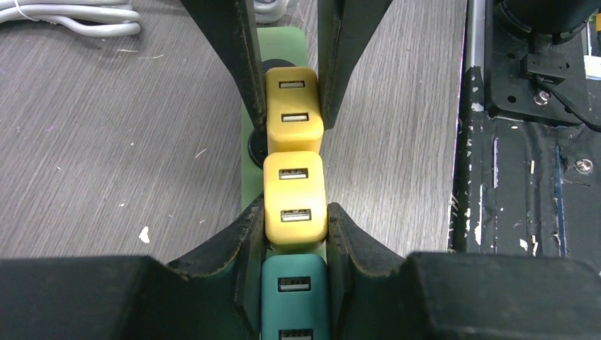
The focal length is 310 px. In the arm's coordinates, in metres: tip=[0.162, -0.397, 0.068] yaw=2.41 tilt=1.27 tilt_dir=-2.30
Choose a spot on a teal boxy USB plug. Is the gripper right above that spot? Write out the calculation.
Teal boxy USB plug: pixel (295, 304)
Where the gripper would land: (295, 208)
Gap right in the image: about 0.001 m
Gap up in the image: about -0.043 m
Image right, in the arm's axes = (cos(yaw), sin(yaw)) = (cos(2.41), sin(2.41)) = (-0.744, 0.668)
Image up, in the arm's axes = (-sin(yaw), cos(yaw)) = (-0.668, -0.744)
Move = gap right * image right + gap up * image up = 0.001 * (-0.744, 0.668) + (-0.043) * (-0.668, -0.744) = (0.028, 0.033) m
Goal = tip + move = (0.162, -0.397) + (0.028, 0.033) = (0.190, -0.364) m
Length of the move = sqrt(0.028^2 + 0.033^2) = 0.043 m
Lined up (within 0.02 m)? 0.043 >= 0.02, so no
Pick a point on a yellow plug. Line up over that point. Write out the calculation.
Yellow plug: pixel (295, 122)
Where the gripper would land: (295, 208)
Gap right in the image: about 0.000 m
Gap up in the image: about 0.034 m
Image right, in the arm's axes = (cos(yaw), sin(yaw)) = (cos(2.41), sin(2.41)) = (-0.744, 0.668)
Image up, in the arm's axes = (-sin(yaw), cos(yaw)) = (-0.668, -0.744)
Move = gap right * image right + gap up * image up = 0.000 * (-0.744, 0.668) + 0.034 * (-0.668, -0.744) = (-0.023, -0.025) m
Goal = tip + move = (0.162, -0.397) + (-0.023, -0.025) = (0.139, -0.422) m
Length of the move = sqrt((-0.023)^2 + (-0.025)^2) = 0.034 m
Lined up before the move (within 0.02 m)? 0.034 >= 0.02, so no
